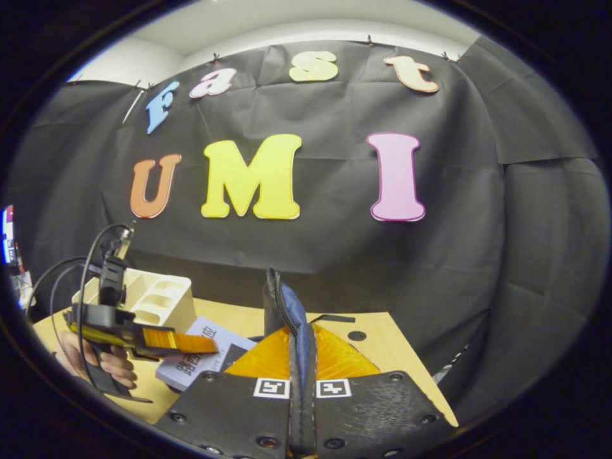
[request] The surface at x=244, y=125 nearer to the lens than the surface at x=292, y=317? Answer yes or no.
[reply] no
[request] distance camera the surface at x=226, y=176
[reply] 26.5 inches
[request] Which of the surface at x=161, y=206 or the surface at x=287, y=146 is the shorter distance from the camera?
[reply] the surface at x=287, y=146
